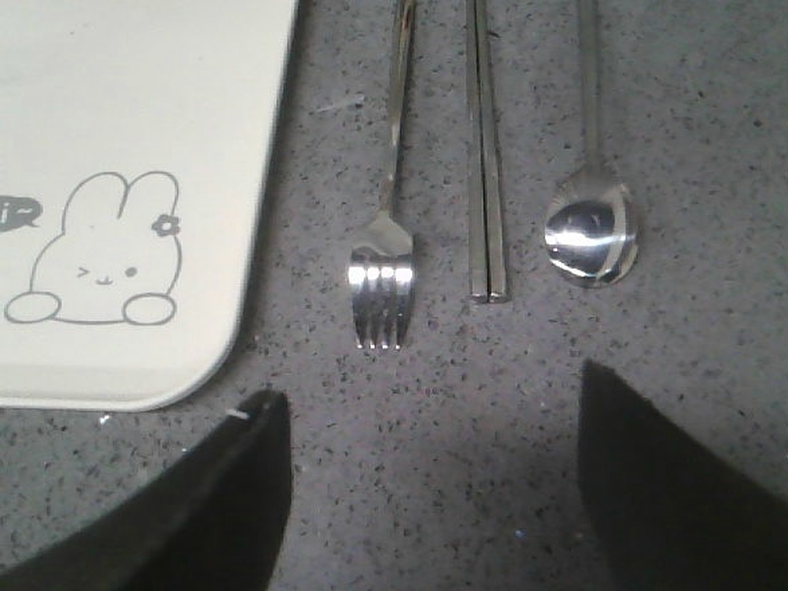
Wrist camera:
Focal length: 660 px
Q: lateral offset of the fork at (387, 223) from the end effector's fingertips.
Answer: 20 millimeters to the left
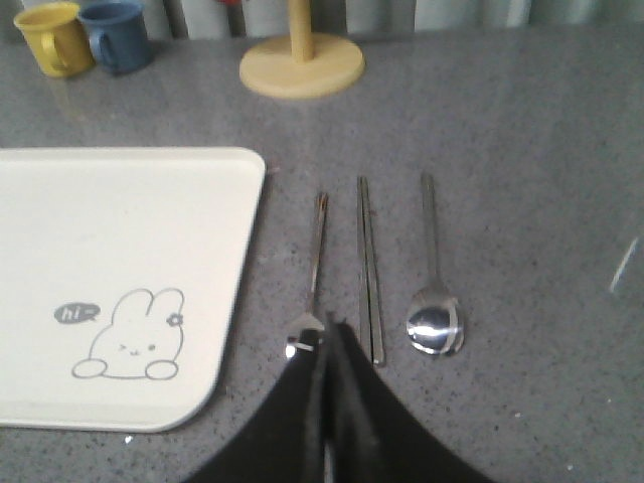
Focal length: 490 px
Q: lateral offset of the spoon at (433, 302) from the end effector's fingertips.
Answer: 74 millimeters to the right
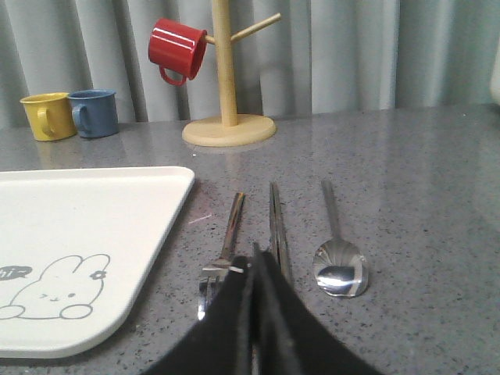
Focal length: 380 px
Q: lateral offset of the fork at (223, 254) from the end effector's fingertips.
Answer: 23 millimeters to the left
